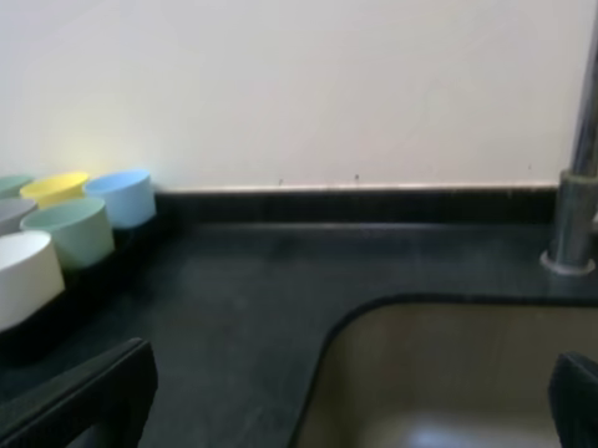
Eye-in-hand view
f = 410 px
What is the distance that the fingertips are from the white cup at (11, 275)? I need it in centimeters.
35.6
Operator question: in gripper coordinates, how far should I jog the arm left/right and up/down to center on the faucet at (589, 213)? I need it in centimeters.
right 20.0 / down 8.4
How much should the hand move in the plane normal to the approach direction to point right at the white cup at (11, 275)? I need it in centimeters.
left 28.0 / down 11.3
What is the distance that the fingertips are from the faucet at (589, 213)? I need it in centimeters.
33.3
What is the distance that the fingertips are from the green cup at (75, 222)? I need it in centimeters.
39.8
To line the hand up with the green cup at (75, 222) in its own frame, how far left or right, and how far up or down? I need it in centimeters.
left 27.6 / down 10.6
